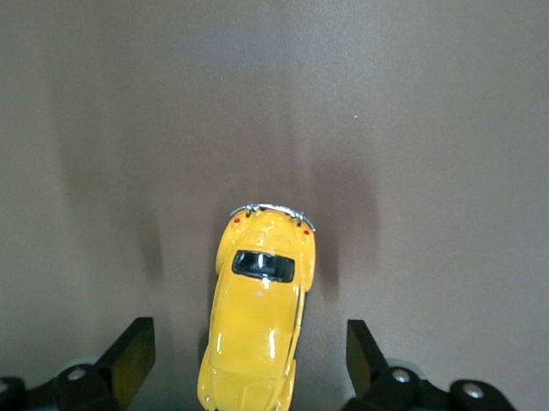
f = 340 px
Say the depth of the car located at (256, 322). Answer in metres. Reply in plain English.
The camera is separated from the car located at (256, 322) by 0.146 m.
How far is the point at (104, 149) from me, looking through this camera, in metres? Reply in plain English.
Relative to the camera, the point at (104, 149) sits at a depth of 0.167 m.
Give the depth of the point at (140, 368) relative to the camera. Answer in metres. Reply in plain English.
The distance between the lens and the point at (140, 368) is 0.135 m.
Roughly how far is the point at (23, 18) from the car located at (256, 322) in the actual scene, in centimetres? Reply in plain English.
The distance separating the point at (23, 18) and the car located at (256, 322) is roughly 17.9 cm.
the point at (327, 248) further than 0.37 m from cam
No
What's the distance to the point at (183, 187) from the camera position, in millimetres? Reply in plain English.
The distance from the camera to the point at (183, 187) is 168 mm.
